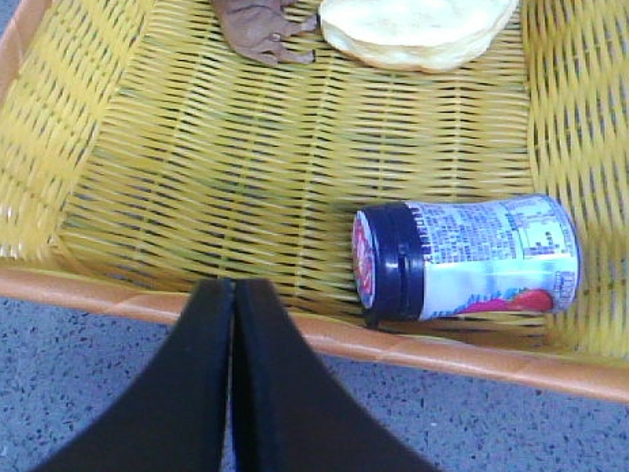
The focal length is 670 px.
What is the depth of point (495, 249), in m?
0.26
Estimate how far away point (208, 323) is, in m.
0.10
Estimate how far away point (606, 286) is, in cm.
26.6
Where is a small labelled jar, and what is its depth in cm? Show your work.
Location: (431, 261)
Endpoints: (462, 204), (471, 311)
Size in the image = sqrt((471 - 462)^2 + (311 - 204)^2) = 107 px
Physical size ≈ 4.2 cm
Distance from the camera = focal length * physical size / size in the image = 670 * 4.2 / 107 = 26.3 cm
